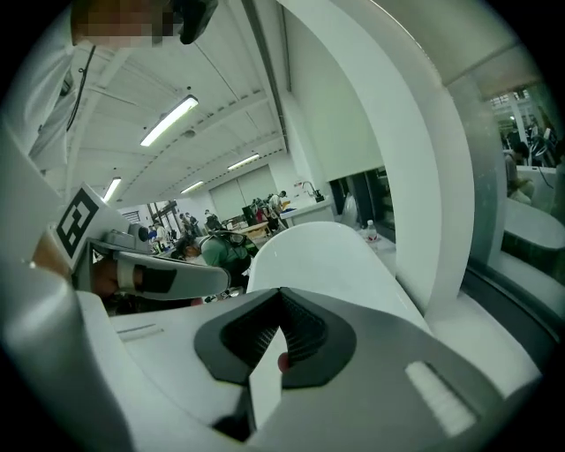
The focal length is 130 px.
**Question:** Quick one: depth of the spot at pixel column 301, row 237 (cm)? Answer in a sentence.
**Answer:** Along the camera's viewing axis, the spot at pixel column 301, row 237 is 109.7 centimetres out.

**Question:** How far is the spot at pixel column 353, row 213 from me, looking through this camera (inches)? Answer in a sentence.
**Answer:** From where the picture was taken, the spot at pixel column 353, row 213 is about 54.5 inches away.

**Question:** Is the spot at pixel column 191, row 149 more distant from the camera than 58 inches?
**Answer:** yes

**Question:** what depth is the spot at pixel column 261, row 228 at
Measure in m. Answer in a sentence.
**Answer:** The distance between the lens and the spot at pixel column 261, row 228 is 3.203 metres.

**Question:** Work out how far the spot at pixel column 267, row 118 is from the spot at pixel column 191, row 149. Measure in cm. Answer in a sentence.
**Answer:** In the real scene, the spot at pixel column 267, row 118 and the spot at pixel column 191, row 149 are separated by 200.2 centimetres, point to point.

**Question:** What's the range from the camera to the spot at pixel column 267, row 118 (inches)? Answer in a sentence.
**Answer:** The distance from the camera to the spot at pixel column 267, row 118 is 106.2 inches.

